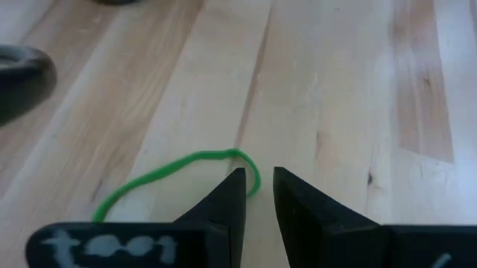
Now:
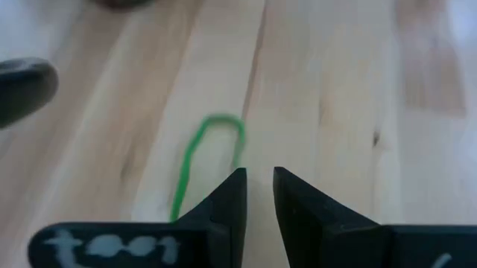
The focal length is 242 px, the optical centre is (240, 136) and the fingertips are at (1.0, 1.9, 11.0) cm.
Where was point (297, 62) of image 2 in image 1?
[297, 87]
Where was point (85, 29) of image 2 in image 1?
[63, 19]
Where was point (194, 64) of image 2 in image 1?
[188, 74]
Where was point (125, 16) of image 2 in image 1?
[112, 11]
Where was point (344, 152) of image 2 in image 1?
[339, 190]
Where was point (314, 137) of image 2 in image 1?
[310, 172]
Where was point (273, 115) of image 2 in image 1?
[270, 143]
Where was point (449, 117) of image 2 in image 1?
[439, 164]
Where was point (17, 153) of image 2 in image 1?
out of view
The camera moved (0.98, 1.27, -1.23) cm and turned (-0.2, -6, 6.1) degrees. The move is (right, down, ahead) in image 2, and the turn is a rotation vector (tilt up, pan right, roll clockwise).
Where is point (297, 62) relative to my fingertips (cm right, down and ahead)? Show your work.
In image 1: (297, 87)
Lens distortion: small
Without the rotation = (297, 87) rotated by (0.2, 6, -6.1) degrees = (319, 77)
Shift in x = 319 - 297 = 22 px
Pixels from centre = 319 - 240 = 79 px
Depth = (focal length × move right - pixels from centre × move ahead) / shift = (242 × 0.98 - 79 × (-1.23)) / 22 = (237.16 - (-97.17)) / 22 = 334.33 / 22 = 15.2 cm
Right of the camera = (x - centre x) × depth / focal length = (297 - 240) × 15.2 / 242 = 3.6 cm
Down from the camera = (y - centre y) × depth / focal length = (62 - 136) × 15.2 / 242 = -4.6 cm
From the fingertips = (right, down, depth) - fingertips = (3.6, -4.6, 15.2) - (1.0, 1.9, 11.0) = (2.6, -6.5, 4.2) cm
Between the fingers? no
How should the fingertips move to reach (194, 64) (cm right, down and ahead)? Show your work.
In image 1: (188, 74)
Lens distortion: small
Without the rotation = (188, 74) rotated by (0.2, 6, -6.1) degrees = (208, 79)
Shift in y = 79 - 64 = 15 px
Pixels from centre = 79 - 136 = -57 px
Depth = (focal length × move down - pixels from centre × move ahead) / shift = (242 × 1.27 - (-57) × (-1.23)) / 15 = (307.34 - 70.11) / 15 = 237.23 / 15 = 15.8 cm
Right of the camera = (x - centre x) × depth / focal length = (194 - 240) × 15.8 / 242 = -3.0 cm
Down from the camera = (y - centre y) × depth / focal length = (64 - 136) × 15.8 / 242 = -4.7 cm
From the fingertips = (right, down, depth) - fingertips = (-3.0, -4.7, 15.8) - (1.0, 1.9, 11.0) = (-4.0, -6.6, 4.8) cm
Between the fingers? no
